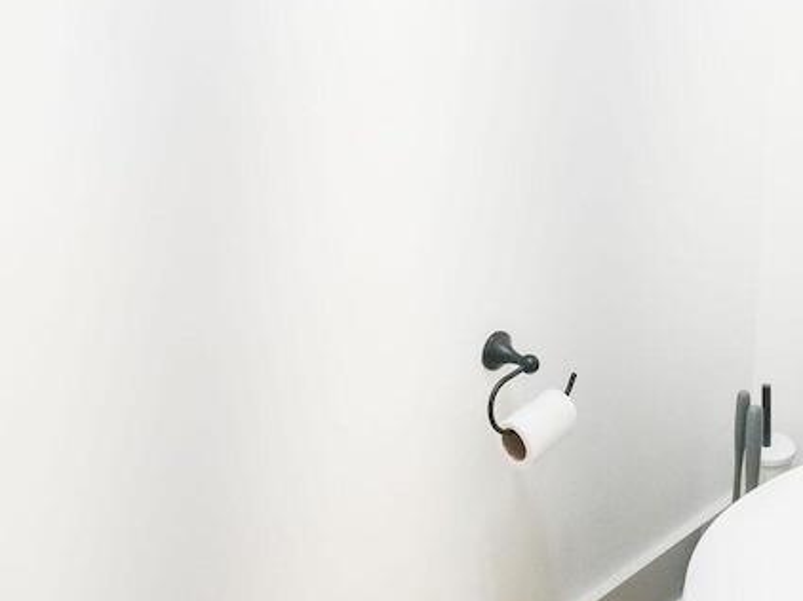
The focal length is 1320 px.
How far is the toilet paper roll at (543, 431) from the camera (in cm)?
176.0
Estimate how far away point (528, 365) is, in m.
1.77
